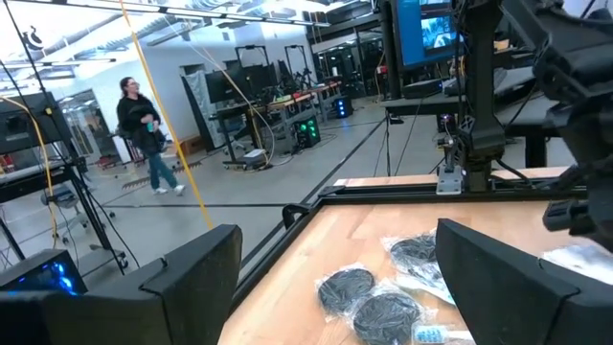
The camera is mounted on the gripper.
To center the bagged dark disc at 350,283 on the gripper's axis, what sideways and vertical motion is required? 53 mm to the right, 268 mm down.
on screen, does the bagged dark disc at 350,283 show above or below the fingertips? Below.
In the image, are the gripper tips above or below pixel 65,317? Above.
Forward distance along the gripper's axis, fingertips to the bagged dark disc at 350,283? Around 301 mm.
